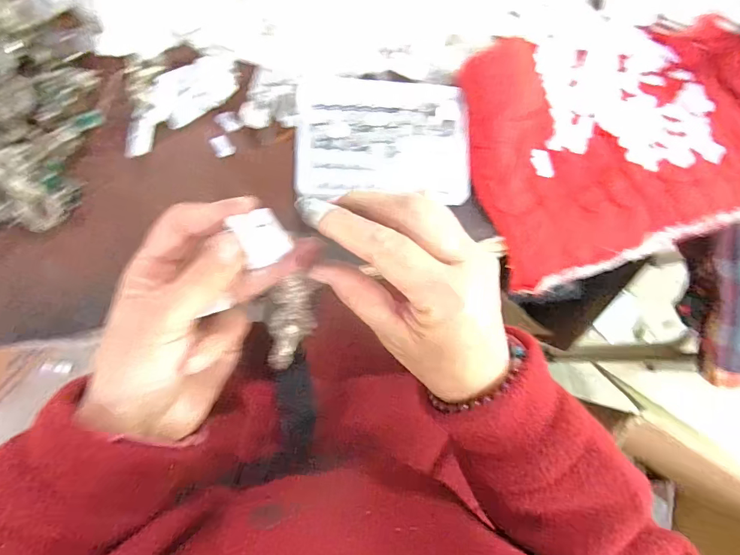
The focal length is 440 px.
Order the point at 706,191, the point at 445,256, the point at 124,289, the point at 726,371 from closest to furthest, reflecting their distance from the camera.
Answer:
the point at 445,256, the point at 124,289, the point at 706,191, the point at 726,371

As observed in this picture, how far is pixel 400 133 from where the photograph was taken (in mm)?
346

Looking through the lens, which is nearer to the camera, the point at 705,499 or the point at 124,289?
the point at 124,289

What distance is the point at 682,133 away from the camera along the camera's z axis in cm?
39.1

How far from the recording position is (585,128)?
38.3 centimetres

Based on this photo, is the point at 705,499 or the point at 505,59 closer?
the point at 505,59

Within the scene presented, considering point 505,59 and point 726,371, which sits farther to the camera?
point 726,371

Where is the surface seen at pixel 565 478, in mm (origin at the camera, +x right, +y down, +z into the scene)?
(100, 103, 225)

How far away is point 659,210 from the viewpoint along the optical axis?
38.3 centimetres

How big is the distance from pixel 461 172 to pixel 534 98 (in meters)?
0.10

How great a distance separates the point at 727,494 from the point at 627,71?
71.5 cm

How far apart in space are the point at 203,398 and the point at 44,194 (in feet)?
0.67

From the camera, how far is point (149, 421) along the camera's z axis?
220 millimetres

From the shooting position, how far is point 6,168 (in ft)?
1.03

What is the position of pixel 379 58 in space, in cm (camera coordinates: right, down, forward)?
(0.8, -18.4, 36.8)

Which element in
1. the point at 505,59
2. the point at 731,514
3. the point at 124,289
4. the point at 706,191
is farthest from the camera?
the point at 731,514

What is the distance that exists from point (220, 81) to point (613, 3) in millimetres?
346

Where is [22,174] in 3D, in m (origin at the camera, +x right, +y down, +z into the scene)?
(-0.250, -0.074, 0.316)

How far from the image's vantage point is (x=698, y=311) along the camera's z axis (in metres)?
0.67

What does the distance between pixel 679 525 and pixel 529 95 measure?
88.1cm

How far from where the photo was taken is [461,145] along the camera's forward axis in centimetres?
35.2

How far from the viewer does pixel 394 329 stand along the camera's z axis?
220 millimetres
